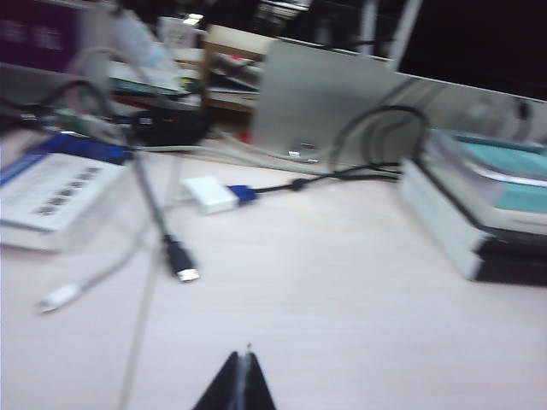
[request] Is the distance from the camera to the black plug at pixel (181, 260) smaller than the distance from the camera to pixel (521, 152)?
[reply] yes
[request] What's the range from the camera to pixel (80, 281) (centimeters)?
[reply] The camera is 30.4 cm from pixel (80, 281).
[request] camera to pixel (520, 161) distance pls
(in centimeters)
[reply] Roughly 50.1 cm.
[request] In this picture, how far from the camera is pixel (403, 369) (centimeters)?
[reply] About 29.4 cm from the camera.
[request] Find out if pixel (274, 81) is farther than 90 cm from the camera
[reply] no
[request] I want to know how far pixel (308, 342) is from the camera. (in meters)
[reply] That's 0.298 m.
